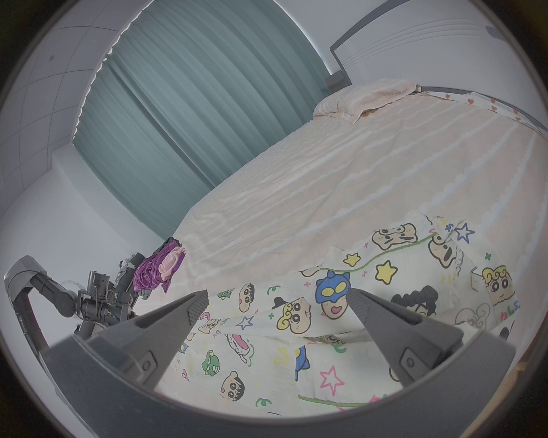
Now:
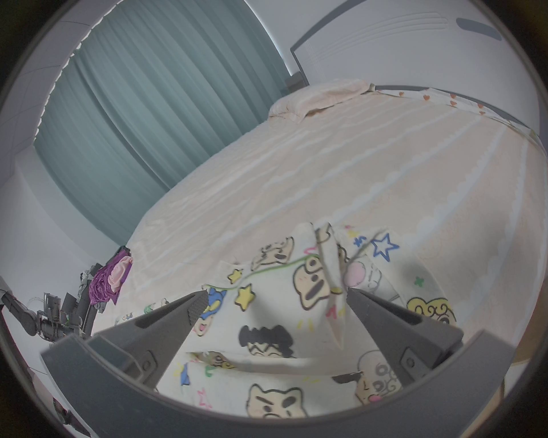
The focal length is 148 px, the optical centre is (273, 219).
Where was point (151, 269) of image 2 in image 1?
[215, 259]
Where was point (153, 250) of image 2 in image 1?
[213, 241]
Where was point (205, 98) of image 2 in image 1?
[248, 98]
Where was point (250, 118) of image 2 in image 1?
[292, 118]
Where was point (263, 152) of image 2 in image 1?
[326, 151]
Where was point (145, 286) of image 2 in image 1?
[209, 275]
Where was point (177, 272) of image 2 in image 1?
[255, 262]
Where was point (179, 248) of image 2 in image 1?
[251, 239]
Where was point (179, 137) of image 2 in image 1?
[223, 136]
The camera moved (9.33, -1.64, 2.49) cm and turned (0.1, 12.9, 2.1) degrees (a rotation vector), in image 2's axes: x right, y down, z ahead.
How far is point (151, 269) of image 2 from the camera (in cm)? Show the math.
In image 1: (215, 259)
Lens distortion: too large to triangulate
Estimated depth ≈ 32.4 cm
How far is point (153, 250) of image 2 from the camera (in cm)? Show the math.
In image 1: (213, 241)
Lens distortion: too large to triangulate
Estimated depth ≈ 40.8 cm
